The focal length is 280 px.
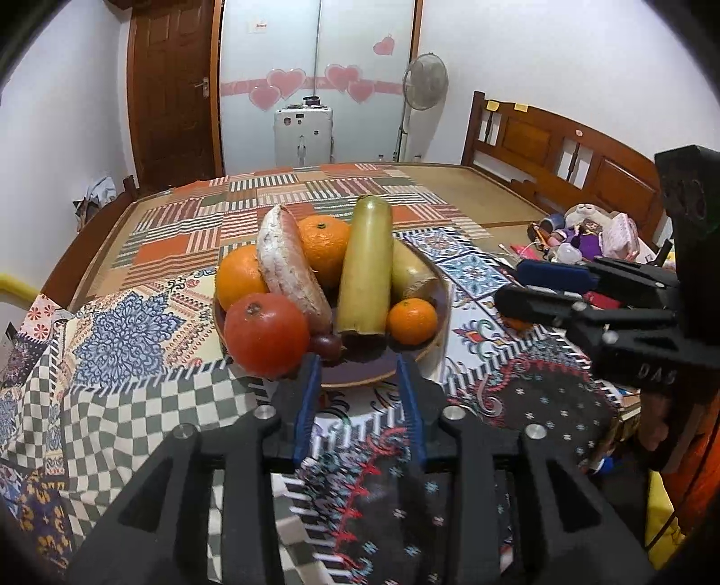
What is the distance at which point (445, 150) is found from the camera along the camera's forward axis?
1.725m

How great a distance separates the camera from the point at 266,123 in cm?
164.7

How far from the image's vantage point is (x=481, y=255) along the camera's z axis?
0.323m

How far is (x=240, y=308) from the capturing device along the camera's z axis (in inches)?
5.39

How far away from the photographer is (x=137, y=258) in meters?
0.585

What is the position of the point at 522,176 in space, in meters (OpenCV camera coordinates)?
(0.856, -0.605, 1.199)

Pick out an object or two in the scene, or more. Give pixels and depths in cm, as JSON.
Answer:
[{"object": "small orange mandarin", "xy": [412, 321], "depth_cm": 17.6}, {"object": "small dark-red grape-like fruit", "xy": [326, 344], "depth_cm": 17.4}, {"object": "long yellow-green cane", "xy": [364, 266], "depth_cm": 18.5}, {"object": "big red tomato-like fruit", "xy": [266, 333], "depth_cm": 13.2}]

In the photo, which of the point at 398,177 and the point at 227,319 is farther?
the point at 398,177

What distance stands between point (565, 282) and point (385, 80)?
225.2 centimetres

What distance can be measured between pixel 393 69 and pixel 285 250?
7.466ft

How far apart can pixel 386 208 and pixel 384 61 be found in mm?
2193

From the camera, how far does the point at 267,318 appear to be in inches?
5.31

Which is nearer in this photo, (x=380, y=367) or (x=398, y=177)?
(x=380, y=367)

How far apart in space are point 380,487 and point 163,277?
0.644 metres

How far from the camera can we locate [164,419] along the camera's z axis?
139 mm

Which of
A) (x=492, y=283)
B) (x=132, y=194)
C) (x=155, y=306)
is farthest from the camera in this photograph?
(x=132, y=194)

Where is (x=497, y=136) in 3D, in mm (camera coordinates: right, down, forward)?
(771, -870, 1249)

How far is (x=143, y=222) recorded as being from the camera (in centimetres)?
75.2
